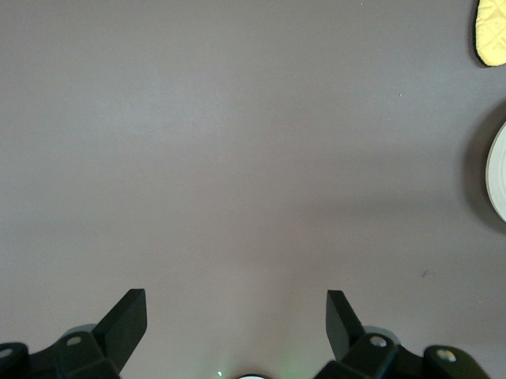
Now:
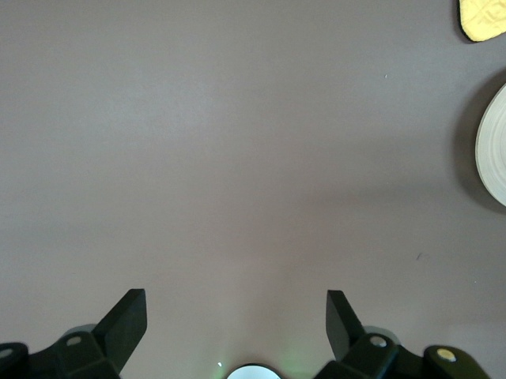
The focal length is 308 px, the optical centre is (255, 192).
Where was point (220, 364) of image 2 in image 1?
[220, 373]
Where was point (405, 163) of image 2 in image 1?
[416, 180]
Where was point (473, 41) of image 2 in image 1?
[487, 65]
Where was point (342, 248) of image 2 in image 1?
[349, 261]
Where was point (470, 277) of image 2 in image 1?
[474, 296]
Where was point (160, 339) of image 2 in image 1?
[160, 345]
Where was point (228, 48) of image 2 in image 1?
[247, 59]
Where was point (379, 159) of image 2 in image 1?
[389, 175]
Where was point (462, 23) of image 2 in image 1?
[477, 47]
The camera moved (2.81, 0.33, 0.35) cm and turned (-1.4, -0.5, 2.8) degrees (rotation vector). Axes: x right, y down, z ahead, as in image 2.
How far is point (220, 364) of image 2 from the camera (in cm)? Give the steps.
In image 1: (220, 373)
Lens distortion: small
With the camera's turn undone = (220, 373) rotated by (1.4, 0.5, -2.8) degrees = (232, 364)
Parallax in x = 232 - 220 = 12 px
Pixels from centre = 232 - 255 = -23 px
Depth = (focal length * move right - pixels from centre * move ahead) / parallax = (308 * 2.81 - (-23) * 0.35) / 12 = (865.48 - (-8.05)) / 12 = 873.53 / 12 = 72.8 cm
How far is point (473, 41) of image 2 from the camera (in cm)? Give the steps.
In image 1: (487, 65)
Lens distortion: small
With the camera's turn undone = (487, 65) rotated by (1.4, 0.5, -2.8) degrees = (487, 44)
Parallax in x = 487 - 473 = 14 px
Pixels from centre = 487 - 255 = 232 px
Depth = (focal length * move right - pixels from centre * move ahead) / parallax = (308 * 2.81 - 232 * 0.35) / 14 = (865.48 - 81.2) / 14 = 784.28 / 14 = 56.0 cm
